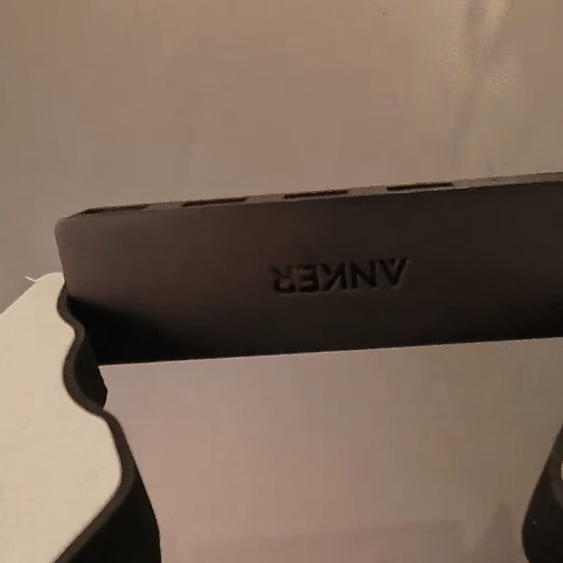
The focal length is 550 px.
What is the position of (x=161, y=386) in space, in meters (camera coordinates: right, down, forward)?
(-0.052, 0.049, 0.252)

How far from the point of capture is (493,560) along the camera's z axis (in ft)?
0.678

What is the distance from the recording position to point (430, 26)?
0.243 meters

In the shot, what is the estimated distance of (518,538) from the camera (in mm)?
205

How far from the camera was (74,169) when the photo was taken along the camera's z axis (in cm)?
27.8

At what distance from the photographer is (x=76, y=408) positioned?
0.281 feet

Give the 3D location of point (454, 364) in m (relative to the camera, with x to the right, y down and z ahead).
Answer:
(0.074, 0.036, 0.221)

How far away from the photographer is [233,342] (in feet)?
0.362

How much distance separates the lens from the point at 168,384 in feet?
0.825

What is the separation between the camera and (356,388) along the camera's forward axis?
23.0 cm

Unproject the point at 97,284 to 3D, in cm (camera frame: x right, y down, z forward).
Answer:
(-3.5, 0.1, 11.2)

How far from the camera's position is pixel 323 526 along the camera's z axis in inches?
8.88
